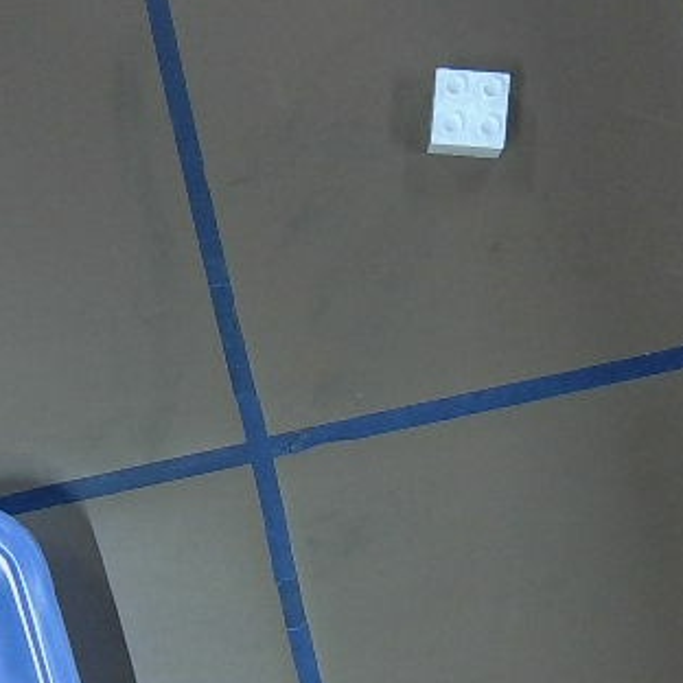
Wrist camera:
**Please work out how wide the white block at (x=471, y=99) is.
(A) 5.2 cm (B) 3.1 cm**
(B)

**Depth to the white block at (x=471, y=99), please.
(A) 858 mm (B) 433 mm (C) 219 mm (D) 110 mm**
(B)

